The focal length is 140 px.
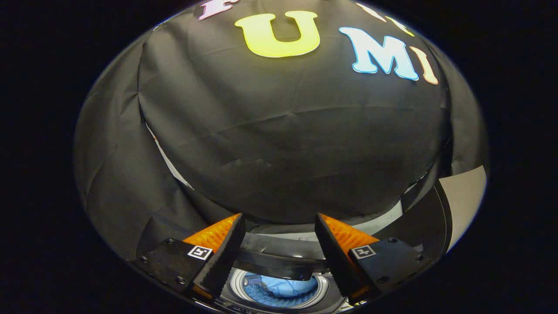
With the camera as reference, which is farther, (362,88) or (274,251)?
(362,88)

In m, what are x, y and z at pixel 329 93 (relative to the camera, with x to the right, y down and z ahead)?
(0.180, -0.308, 0.469)

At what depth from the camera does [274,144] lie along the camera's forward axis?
23.74 inches

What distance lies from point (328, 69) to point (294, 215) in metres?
0.949

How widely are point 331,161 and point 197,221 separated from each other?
0.781 meters

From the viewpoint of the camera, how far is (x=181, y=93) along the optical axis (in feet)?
1.224

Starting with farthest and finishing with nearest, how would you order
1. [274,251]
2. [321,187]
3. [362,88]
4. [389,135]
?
[321,187]
[389,135]
[362,88]
[274,251]

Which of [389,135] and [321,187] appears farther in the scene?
[321,187]

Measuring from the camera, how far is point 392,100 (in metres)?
0.433

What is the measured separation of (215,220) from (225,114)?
2.190 feet

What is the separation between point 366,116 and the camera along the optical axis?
509 mm

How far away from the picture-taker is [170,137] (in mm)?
443

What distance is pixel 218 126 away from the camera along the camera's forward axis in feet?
1.676

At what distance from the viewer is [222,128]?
0.521m

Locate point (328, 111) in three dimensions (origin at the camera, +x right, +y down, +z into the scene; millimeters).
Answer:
(183, -235, 516)

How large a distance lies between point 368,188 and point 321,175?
0.351m

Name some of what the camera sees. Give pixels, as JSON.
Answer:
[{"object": "blue garment", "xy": [287, 285]}, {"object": "pale grey panel", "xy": [464, 200]}, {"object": "washing machine", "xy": [238, 300]}, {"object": "dark glossy curved lid", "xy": [274, 267]}]

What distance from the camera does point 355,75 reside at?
15.95 inches
